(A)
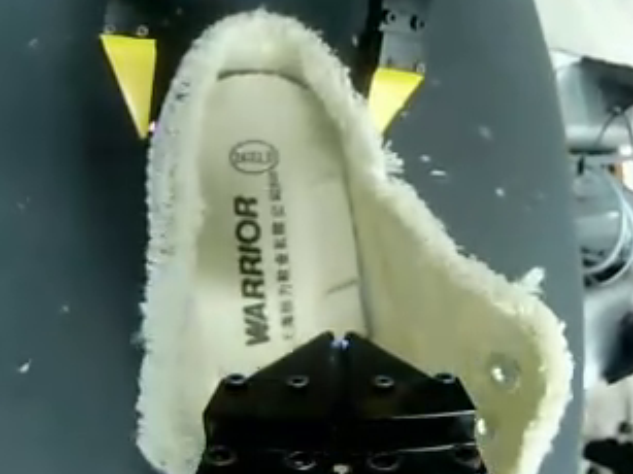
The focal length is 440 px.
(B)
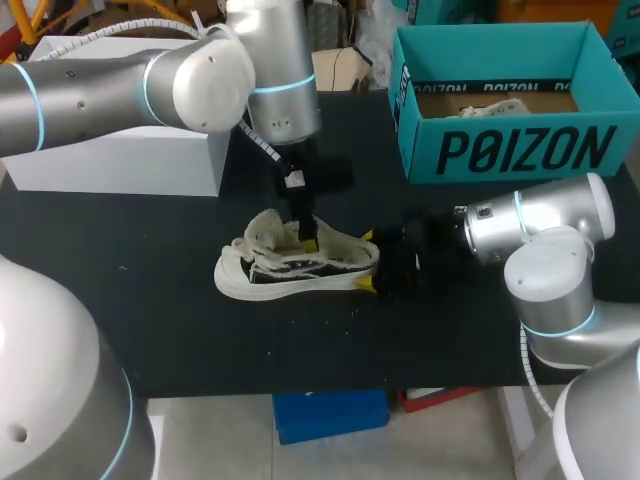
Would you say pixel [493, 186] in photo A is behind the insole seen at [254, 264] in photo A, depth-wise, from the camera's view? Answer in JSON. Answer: {"value": true}
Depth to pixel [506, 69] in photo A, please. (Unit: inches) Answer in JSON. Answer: {"value_in": 8.9}
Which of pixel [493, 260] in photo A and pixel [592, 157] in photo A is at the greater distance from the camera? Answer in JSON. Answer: {"value": "pixel [592, 157] in photo A"}
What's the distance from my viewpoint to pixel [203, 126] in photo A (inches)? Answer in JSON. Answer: {"value_in": 5.7}
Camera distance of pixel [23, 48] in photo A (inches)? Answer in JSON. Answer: {"value_in": 5.6}
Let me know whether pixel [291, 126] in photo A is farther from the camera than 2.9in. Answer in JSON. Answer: {"value": true}
